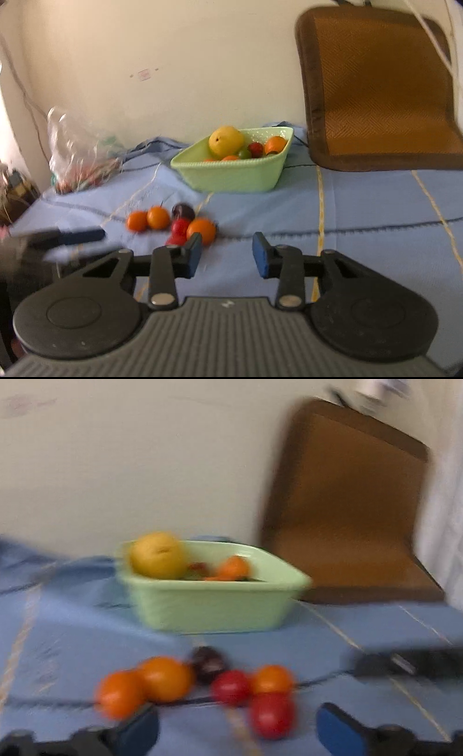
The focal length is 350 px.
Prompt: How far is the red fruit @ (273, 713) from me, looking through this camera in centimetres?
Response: 18.5 cm

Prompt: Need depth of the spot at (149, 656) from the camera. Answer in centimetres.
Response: 25.5 cm

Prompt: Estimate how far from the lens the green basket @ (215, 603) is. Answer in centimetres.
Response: 28.9 cm

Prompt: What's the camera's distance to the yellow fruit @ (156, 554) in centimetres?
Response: 36.2 cm

